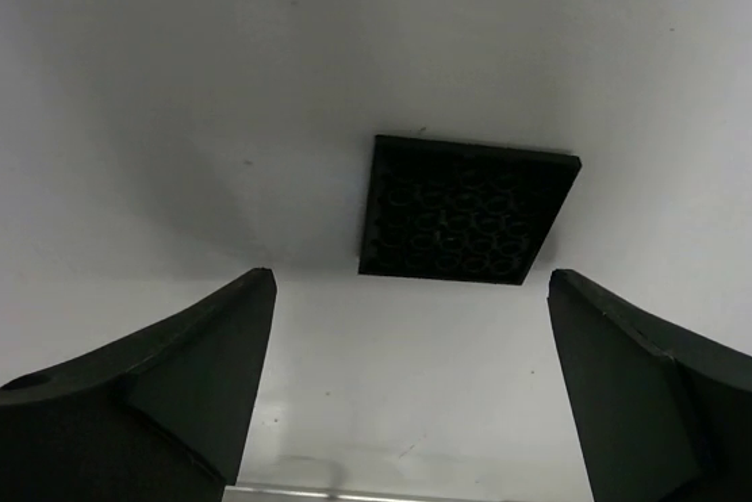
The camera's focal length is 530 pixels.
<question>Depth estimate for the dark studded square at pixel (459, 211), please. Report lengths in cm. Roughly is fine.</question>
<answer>The camera is 13 centimetres from the dark studded square at pixel (459, 211).</answer>
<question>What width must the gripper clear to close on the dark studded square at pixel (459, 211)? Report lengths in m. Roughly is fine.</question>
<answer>Maybe 0.05 metres.</answer>
